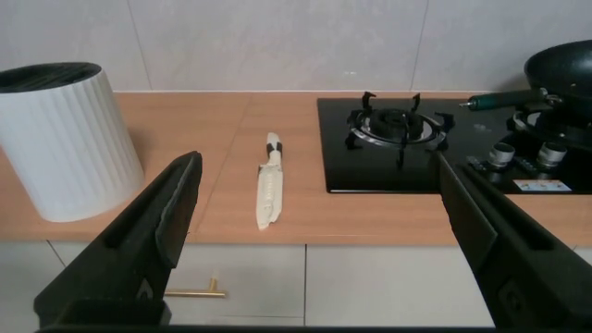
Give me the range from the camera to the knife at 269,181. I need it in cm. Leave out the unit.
45.6

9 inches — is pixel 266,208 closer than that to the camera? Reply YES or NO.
NO

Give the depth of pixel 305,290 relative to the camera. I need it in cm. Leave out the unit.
55.2

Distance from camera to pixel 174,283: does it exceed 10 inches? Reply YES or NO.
YES

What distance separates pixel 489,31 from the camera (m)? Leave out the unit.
0.818

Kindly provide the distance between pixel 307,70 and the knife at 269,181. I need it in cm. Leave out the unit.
53.3

